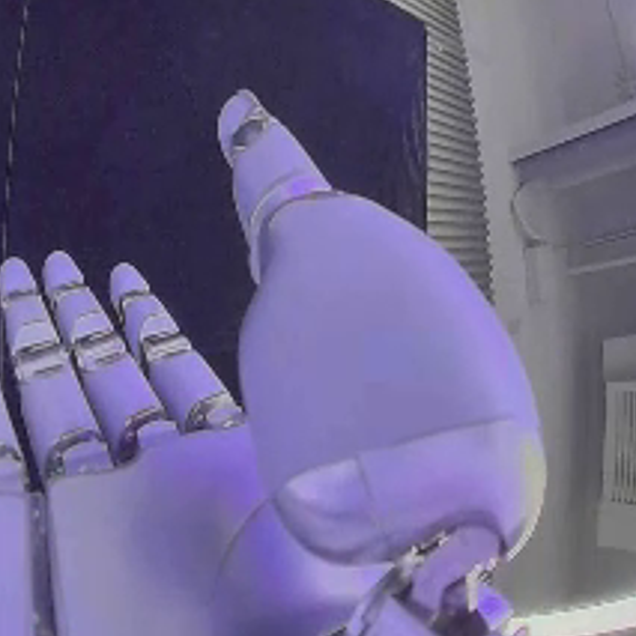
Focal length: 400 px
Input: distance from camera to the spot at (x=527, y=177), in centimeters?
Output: Somewhere near 188.8 centimetres.
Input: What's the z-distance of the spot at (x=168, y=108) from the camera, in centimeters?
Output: Close to 73.5 centimetres.
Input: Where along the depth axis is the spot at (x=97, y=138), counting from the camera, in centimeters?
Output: I'd estimate 66.3 centimetres.
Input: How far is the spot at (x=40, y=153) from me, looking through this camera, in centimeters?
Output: Depth: 60.5 centimetres.
